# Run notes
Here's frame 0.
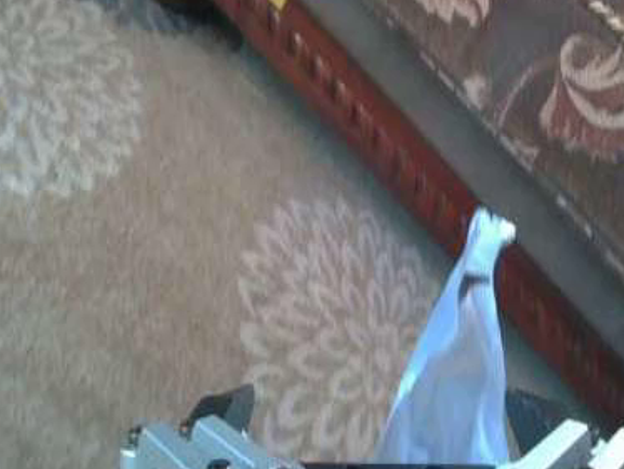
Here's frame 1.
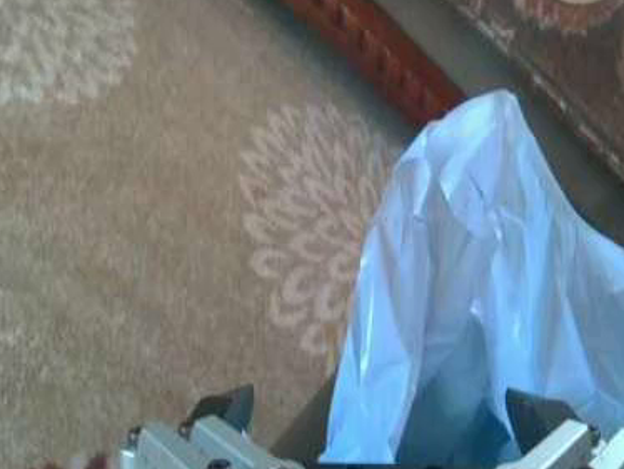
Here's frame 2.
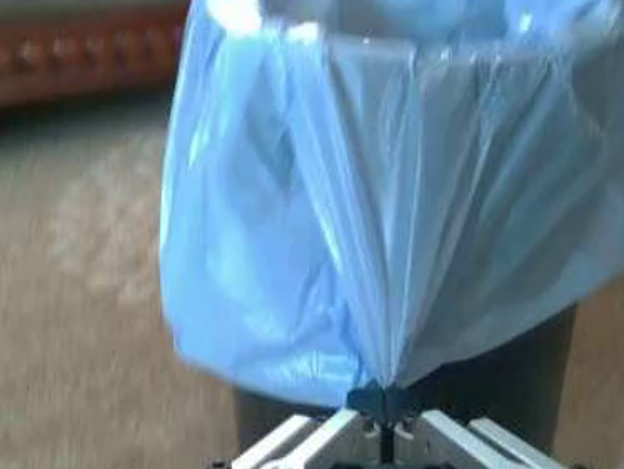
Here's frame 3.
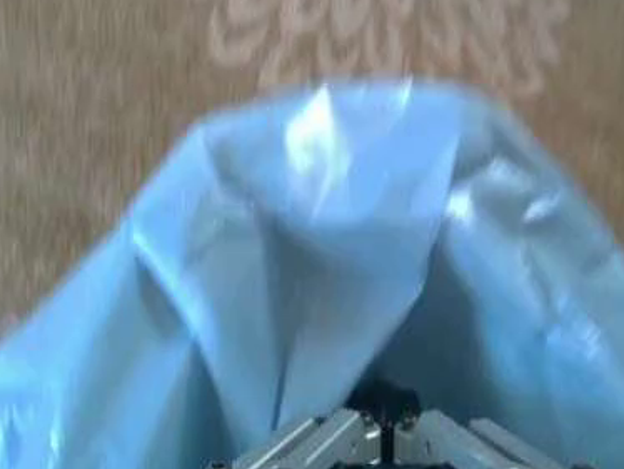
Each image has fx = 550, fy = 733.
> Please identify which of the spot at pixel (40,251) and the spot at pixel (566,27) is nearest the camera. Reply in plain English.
In this photo, of the spot at pixel (40,251) and the spot at pixel (566,27), the one closer to the camera is the spot at pixel (40,251).
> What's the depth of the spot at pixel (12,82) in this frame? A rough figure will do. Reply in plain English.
In this image, the depth of the spot at pixel (12,82) is roughly 42 cm.
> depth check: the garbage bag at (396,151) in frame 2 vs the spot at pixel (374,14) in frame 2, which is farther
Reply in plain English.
Comparing the garbage bag at (396,151) in frame 2 with the spot at pixel (374,14) in frame 2, the object at greater depth is the spot at pixel (374,14) in frame 2.
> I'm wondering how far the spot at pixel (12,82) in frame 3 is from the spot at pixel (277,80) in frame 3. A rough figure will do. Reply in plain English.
In the real scene, the spot at pixel (277,80) in frame 3 and the spot at pixel (12,82) in frame 3 are separated by 20 cm, point to point.
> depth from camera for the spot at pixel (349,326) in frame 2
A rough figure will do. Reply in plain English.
The depth of the spot at pixel (349,326) in frame 2 is 21 cm.
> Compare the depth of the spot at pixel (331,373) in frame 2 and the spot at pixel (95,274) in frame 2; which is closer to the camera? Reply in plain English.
Weighing the spot at pixel (331,373) in frame 2 against the spot at pixel (95,274) in frame 2 for camera distance, the nearer is the spot at pixel (331,373) in frame 2.
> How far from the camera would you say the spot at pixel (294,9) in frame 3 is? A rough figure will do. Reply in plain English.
The z-distance from the camera to the spot at pixel (294,9) in frame 3 is 49 cm.
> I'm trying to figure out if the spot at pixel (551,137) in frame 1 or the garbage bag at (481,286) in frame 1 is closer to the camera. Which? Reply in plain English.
Of the spot at pixel (551,137) in frame 1 and the garbage bag at (481,286) in frame 1, the camera is closer to the garbage bag at (481,286) in frame 1.
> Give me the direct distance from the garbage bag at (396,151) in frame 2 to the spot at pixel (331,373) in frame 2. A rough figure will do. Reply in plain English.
The actual distance between the garbage bag at (396,151) in frame 2 and the spot at pixel (331,373) in frame 2 is close to 8 cm.
